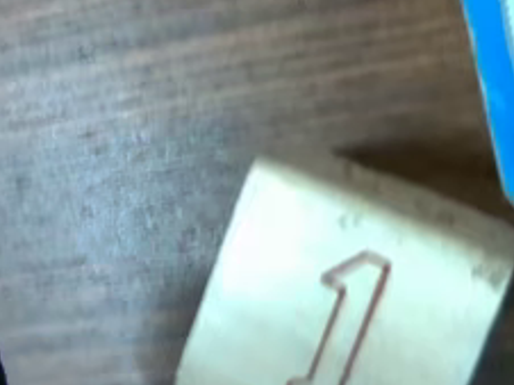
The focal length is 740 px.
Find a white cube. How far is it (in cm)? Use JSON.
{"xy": [360, 276], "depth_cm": 8.3}
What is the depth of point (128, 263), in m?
0.123
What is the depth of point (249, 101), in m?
0.119
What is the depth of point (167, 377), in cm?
12.1
